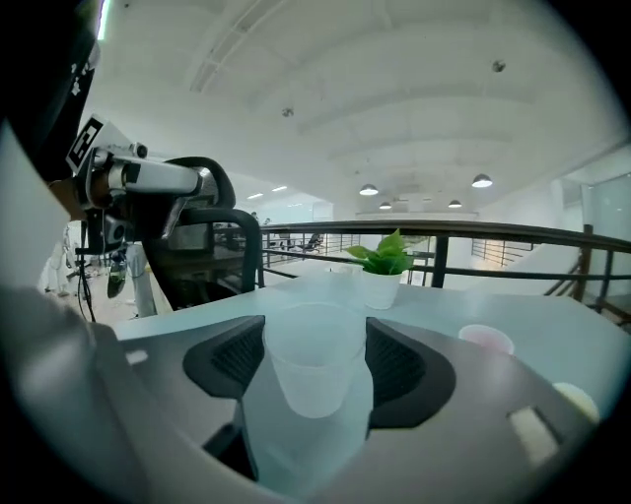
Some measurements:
Find the depth of pixel column 293, row 152. Roughly is fine. Don't use digits.
Answer: Thirteen feet
Give me the depth of the small potted plant at column 384, row 268. Roughly is fine. Don't use digits.
Answer: One foot
distance camera pixel column 412, row 212
Roughly is fine. Don't use digits.
Answer: Eighteen feet
How far apart, point to point, are pixel column 412, row 212 and the small potted plant at column 384, row 268? Roughly is fine. Don't use digits.
Answer: Twenty-two feet
Say which is nearer to the lens: pixel column 315, row 213 or pixel column 286, row 160.
Answer: Pixel column 286, row 160
